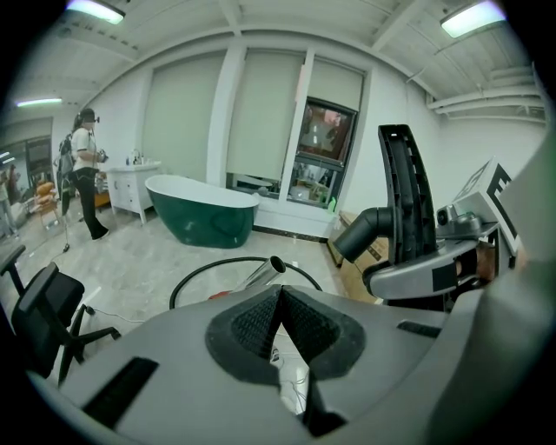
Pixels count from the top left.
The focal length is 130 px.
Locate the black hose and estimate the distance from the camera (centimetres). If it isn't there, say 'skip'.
column 196, row 271, 97 centimetres
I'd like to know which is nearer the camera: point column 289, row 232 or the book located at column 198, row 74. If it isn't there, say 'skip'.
skip
